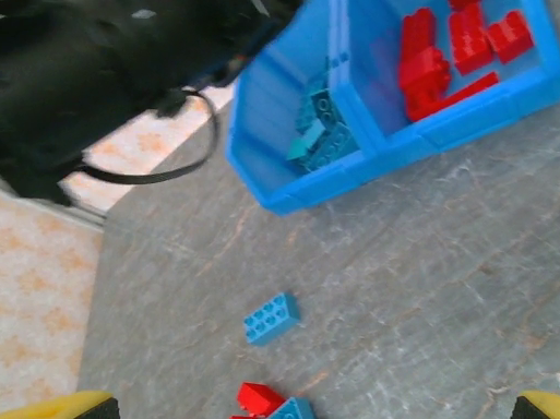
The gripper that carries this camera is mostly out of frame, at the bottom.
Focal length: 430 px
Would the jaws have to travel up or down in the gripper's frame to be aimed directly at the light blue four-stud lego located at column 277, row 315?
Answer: Down
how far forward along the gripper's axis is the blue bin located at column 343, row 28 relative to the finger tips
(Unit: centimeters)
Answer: 36.1 centimeters
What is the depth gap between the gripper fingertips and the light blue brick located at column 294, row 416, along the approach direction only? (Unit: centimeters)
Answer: 21.4 centimeters
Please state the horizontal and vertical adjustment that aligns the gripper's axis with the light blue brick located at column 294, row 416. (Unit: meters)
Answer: 0.017 meters left; 0.234 meters down
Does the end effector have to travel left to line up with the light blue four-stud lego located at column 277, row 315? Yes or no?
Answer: Yes
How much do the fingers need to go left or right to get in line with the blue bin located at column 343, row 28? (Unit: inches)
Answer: 1.1 inches right
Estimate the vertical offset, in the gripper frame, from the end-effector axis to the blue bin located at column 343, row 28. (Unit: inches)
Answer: 3.3 inches up
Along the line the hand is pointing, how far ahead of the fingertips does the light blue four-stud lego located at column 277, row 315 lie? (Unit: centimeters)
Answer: 30.3 centimeters
